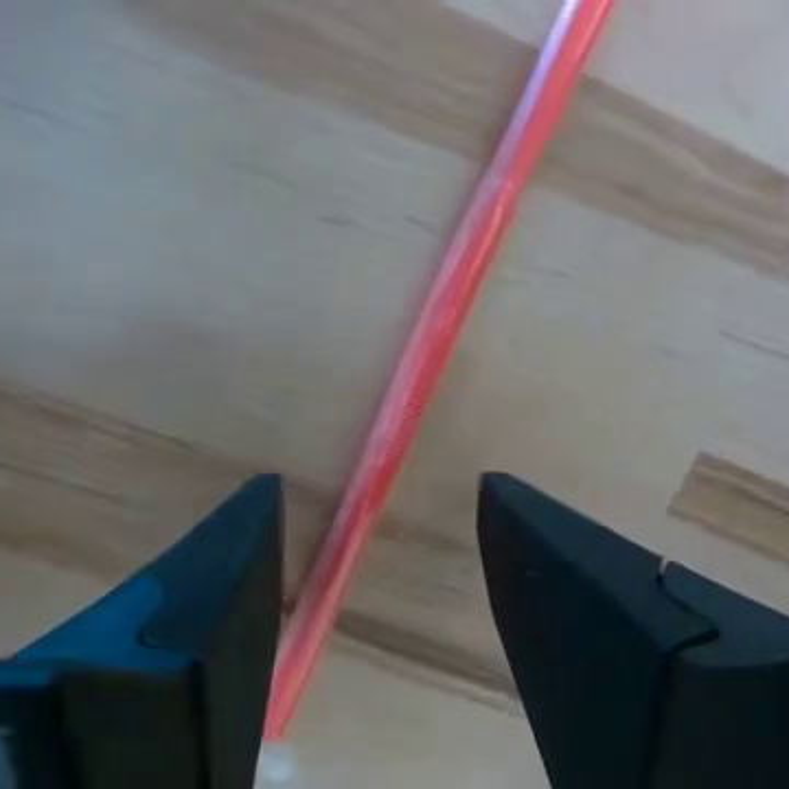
In the camera picture, the vertical way to aim at the thin red utensil near column 487, row 220 is up.
The left-right offset of the thin red utensil near column 487, row 220 with respect to the end effector is 0.5 inches right.
Along the gripper's pointing direction, the thin red utensil near column 487, row 220 lies ahead of the fingertips by 0.5 inches.
